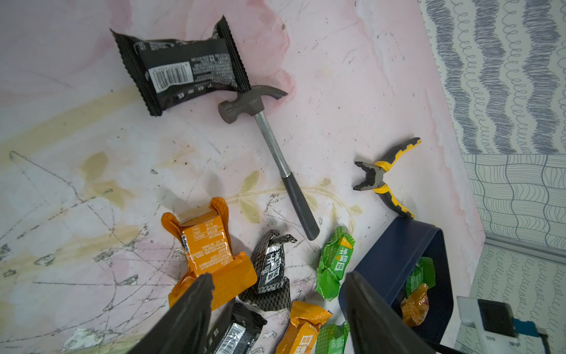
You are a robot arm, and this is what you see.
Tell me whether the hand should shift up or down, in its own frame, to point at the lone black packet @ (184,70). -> Shift up.
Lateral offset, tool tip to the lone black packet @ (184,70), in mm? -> Roughly 65 millimeters to the left.
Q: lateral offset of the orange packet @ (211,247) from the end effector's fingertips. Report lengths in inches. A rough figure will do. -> 2 inches to the left or so.
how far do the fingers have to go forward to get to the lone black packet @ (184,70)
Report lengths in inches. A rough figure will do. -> 3 inches forward.
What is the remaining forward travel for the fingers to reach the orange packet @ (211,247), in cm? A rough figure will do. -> Close to 6 centimeters.
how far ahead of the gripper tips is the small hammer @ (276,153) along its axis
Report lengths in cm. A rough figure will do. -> Around 12 centimeters forward.
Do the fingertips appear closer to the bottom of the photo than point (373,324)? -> No.
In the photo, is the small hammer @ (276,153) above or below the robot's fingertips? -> In the photo, the small hammer @ (276,153) is above the robot's fingertips.
